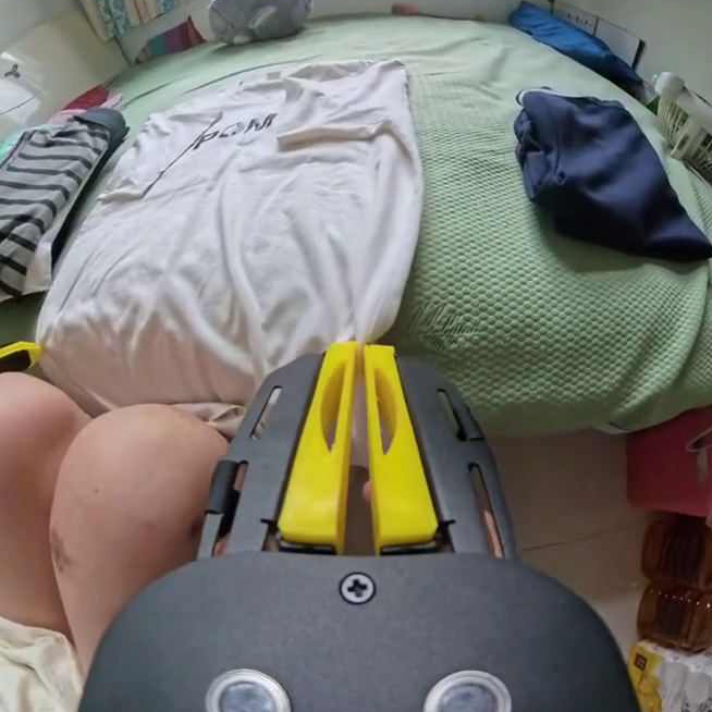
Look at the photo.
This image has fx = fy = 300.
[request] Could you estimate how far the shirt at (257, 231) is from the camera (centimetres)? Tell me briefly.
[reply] The shirt at (257, 231) has a depth from the camera of 31.7 centimetres.
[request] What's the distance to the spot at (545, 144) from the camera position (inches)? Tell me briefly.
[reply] The spot at (545, 144) appears at a camera distance of 11.3 inches.
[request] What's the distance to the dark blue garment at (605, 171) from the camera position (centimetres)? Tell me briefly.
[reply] In camera coordinates, the dark blue garment at (605, 171) has a depth of 26.4 centimetres.
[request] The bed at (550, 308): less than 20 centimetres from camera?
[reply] No.
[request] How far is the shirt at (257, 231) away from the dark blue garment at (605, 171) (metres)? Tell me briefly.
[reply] Straight-line distance, the shirt at (257, 231) to the dark blue garment at (605, 171): 0.441 metres.
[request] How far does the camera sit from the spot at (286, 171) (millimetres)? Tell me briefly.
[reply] Along the camera's viewing axis, the spot at (286, 171) is 352 millimetres out.
